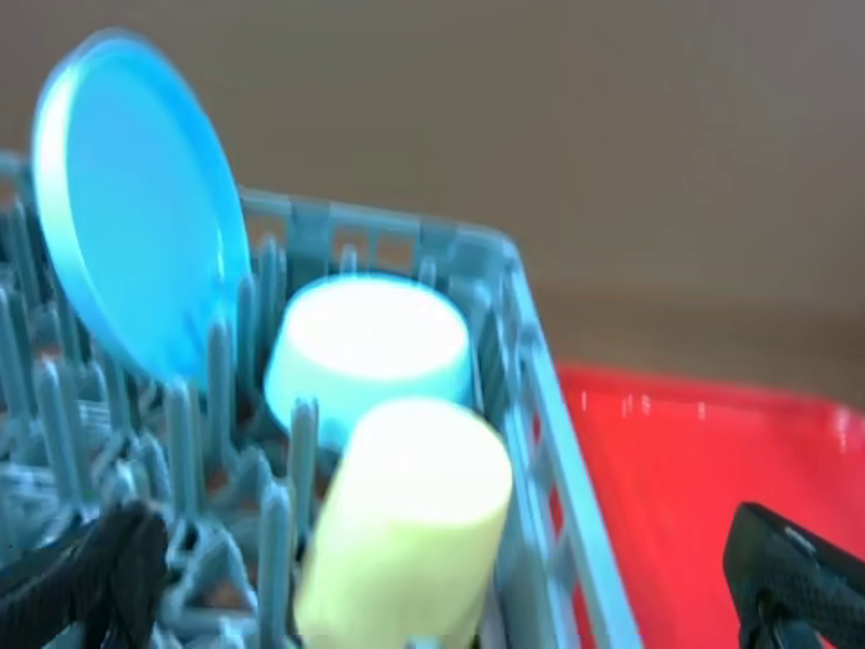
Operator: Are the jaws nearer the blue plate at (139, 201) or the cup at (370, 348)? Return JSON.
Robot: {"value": "cup"}
